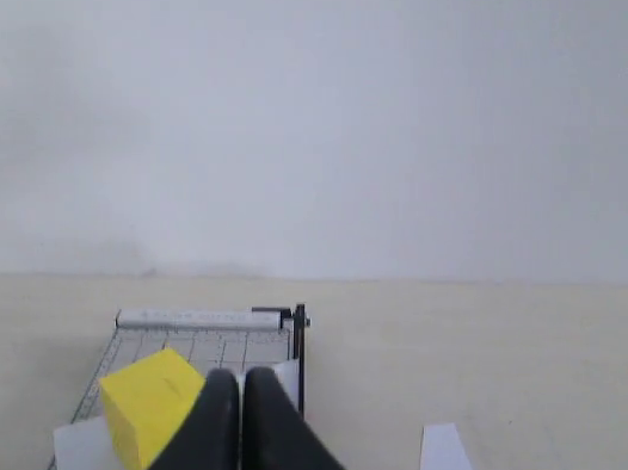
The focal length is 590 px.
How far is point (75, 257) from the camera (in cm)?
73.0
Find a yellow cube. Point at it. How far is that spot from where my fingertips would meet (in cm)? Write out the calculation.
Where the fingertips would meet: pixel (241, 408), depth ≈ 12.0 cm
Yellow cube: pixel (148, 396), depth ≈ 40.1 cm
Ahead = object depth - fingertip depth = 40.1 - 12.0 = 28.1 cm
Right of the fingertips ≈ -6.4 cm
Down from the fingertips ≈ 6.6 cm
Straight-line distance = √(ahead² + right² + down²) = √(28.1² + (-6.4)² + 6.6²) = 29.6 cm
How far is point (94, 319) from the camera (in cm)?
65.7
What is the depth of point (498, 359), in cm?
56.0
